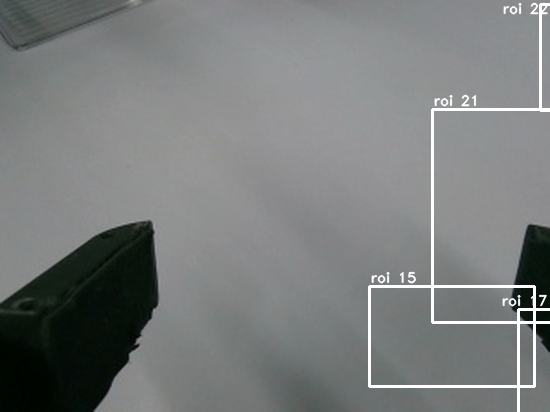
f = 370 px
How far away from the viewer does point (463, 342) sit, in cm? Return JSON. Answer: {"result_cm": 13.3}
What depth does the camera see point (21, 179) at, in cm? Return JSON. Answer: {"result_cm": 20.6}
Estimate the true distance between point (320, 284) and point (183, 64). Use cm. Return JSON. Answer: {"result_cm": 18.8}
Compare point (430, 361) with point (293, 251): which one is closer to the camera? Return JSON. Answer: {"result": "point (430, 361)"}
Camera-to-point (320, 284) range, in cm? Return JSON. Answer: {"result_cm": 15.3}
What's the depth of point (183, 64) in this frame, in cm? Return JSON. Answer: {"result_cm": 26.2}
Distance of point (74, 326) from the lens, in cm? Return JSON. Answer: {"result_cm": 6.3}
